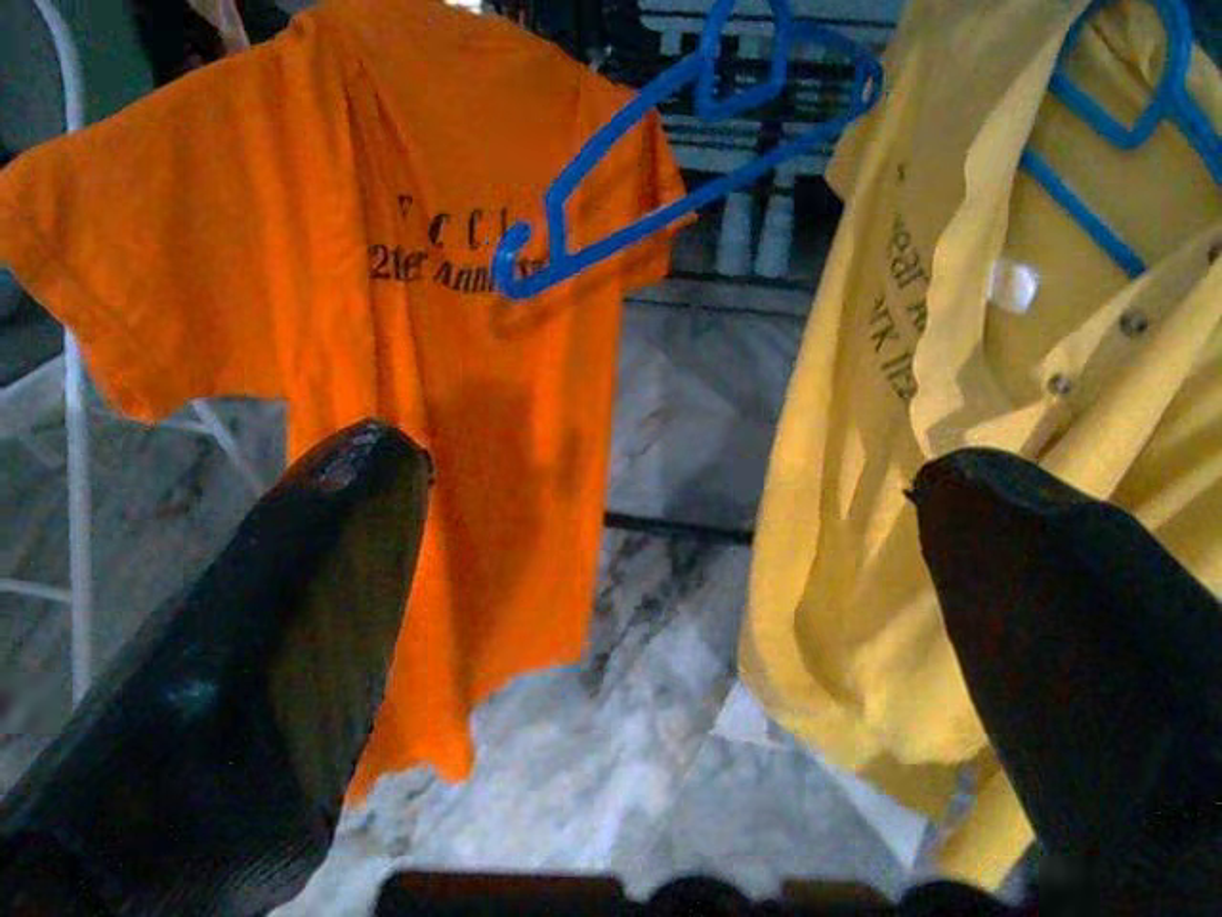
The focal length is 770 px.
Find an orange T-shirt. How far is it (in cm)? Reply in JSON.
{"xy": [384, 384], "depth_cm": 46.1}
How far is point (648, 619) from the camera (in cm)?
101.3
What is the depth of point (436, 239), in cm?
46.7
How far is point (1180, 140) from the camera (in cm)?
33.4
